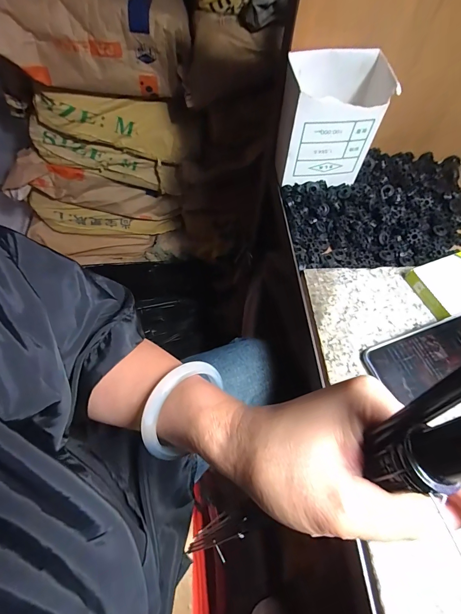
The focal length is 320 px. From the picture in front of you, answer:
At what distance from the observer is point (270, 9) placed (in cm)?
66.4

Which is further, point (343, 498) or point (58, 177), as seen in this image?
point (58, 177)

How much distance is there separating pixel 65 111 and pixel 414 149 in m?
0.828

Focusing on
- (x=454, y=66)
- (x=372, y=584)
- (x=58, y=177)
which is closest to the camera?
(x=372, y=584)

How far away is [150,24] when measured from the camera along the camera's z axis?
26.59 inches

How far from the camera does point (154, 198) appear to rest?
1117 mm

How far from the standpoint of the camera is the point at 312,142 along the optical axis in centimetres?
41.9

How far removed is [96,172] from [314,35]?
0.805 metres

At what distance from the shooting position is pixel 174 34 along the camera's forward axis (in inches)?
26.07

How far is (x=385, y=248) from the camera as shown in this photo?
0.434m

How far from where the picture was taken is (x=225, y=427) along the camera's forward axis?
6.76 inches

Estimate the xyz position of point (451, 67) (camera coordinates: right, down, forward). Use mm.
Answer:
(306, -332, 436)

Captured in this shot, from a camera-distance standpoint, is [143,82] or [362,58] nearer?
[362,58]

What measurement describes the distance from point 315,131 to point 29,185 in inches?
39.79

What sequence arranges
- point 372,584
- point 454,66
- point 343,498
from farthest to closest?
point 454,66, point 372,584, point 343,498

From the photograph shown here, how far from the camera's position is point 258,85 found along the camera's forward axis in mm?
773

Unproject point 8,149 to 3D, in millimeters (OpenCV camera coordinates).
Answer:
(-1024, -727, 1450)

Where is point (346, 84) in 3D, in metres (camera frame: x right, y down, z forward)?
(0.158, -0.302, 0.427)

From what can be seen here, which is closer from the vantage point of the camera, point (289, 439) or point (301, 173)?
point (289, 439)

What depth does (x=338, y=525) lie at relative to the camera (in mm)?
125

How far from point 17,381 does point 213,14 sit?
0.908 meters

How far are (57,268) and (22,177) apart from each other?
3.339ft

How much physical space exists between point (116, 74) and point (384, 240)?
0.730m
